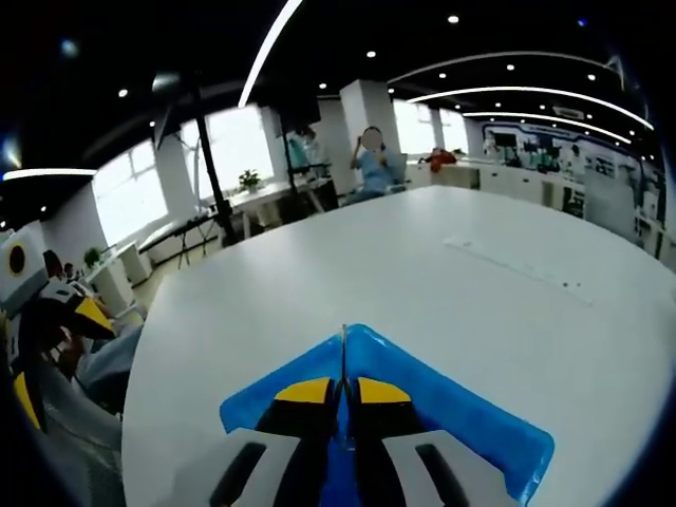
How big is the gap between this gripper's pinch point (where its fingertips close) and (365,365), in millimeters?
36

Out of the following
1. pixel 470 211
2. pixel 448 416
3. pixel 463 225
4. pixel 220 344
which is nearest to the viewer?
pixel 448 416

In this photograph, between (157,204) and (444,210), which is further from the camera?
(157,204)

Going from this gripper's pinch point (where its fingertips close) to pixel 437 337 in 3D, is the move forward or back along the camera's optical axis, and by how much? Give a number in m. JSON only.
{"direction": "forward", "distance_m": 0.078}

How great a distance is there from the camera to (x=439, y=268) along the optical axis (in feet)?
1.031

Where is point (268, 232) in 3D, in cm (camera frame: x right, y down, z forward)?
(-21.8, -11.3, 64.0)

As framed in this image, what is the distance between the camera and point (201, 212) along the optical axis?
22.48 inches

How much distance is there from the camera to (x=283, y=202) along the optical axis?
2.504 metres

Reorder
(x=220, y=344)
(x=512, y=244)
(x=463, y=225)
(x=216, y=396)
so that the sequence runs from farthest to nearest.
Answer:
1. (x=463, y=225)
2. (x=512, y=244)
3. (x=220, y=344)
4. (x=216, y=396)

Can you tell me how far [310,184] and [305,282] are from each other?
183.1 cm

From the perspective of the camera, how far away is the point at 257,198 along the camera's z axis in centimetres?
177.9

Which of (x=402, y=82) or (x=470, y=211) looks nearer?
(x=470, y=211)

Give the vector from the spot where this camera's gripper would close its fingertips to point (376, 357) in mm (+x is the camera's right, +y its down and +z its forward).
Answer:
(22, 2, 28)

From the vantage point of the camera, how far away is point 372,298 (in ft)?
0.927

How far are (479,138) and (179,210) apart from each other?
27.159 feet

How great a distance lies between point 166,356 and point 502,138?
18.535 feet

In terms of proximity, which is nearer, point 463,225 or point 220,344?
point 220,344

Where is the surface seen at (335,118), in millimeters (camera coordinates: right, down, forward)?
(-121, -3056, 3751)

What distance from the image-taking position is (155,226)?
2975mm

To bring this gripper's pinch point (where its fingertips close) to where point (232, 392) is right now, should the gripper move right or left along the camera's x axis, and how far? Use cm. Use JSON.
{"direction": "left", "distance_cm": 11.0}

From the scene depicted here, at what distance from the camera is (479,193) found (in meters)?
0.742

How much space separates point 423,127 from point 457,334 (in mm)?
5781

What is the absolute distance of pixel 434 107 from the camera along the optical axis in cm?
433.3

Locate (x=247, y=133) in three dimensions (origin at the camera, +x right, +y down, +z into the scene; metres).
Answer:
(-1.709, -2.498, 3.258)

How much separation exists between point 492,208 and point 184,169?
14.293ft

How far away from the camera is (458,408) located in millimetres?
101

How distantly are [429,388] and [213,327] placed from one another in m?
0.280
